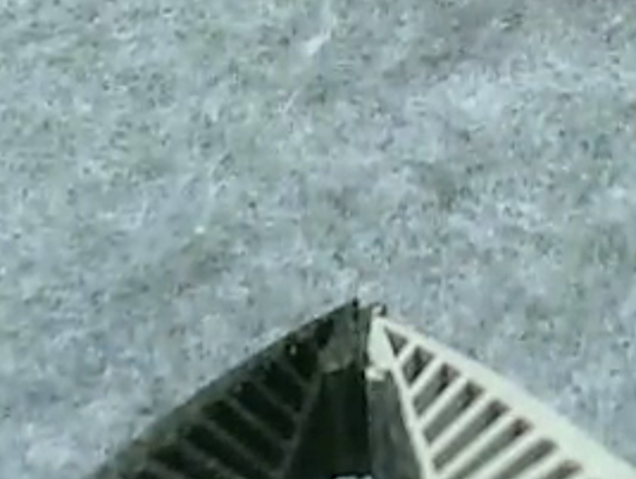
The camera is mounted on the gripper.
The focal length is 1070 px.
**Question:** What depth would a depth sensor at the camera report for the point at [279, 282]? Report lengths in m. Just the number.
**Answer:** 0.158

**Question:** If you measured from the camera, would the point at [379, 282] or the point at [458, 415] be closer?
**Answer:** point at [458, 415]

**Question:** Camera-to-point at [156, 191] range? Report lengths in m. Just the number.
**Answer:** 0.163

**Question:** Depth to the point at [301, 415], please. Report lengths in m. Just the number.
**Answer:** 0.111

